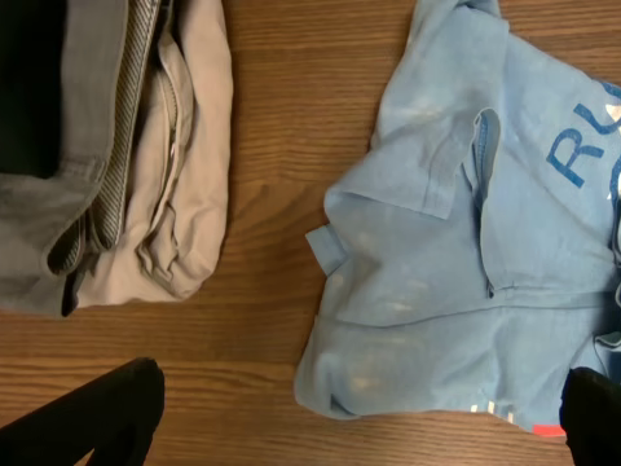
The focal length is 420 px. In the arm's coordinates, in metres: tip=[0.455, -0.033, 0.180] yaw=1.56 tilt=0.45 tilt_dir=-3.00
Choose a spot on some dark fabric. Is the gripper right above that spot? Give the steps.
Dark fabric: pixel (5, 31)
Spot straight below the gripper: (383, 285)
Gap right in the image ≈ -0.154 m
Gap up in the image ≈ 0.114 m
Image right, in the arm's axes = (cos(yaw), sin(yaw)) = (cos(1.56), sin(1.56)) = (0.011, 1.000)
Image up, in the arm's axes = (-sin(yaw), cos(yaw)) = (-1.000, 0.011)
Move = gap right × image right + gap up × image up = -0.154 × (0.011, 1.000) + 0.114 × (-1.000, 0.011) = (-0.116, -0.153) m
Target = tip + move = (0.455, -0.033) + (-0.116, -0.153) = (0.339, -0.186) m
Distance to move = √((-0.116)² + (-0.153)²) = 0.192 m
Lined up (within 0.02 m)? 0.192 ≥ 0.02, so no
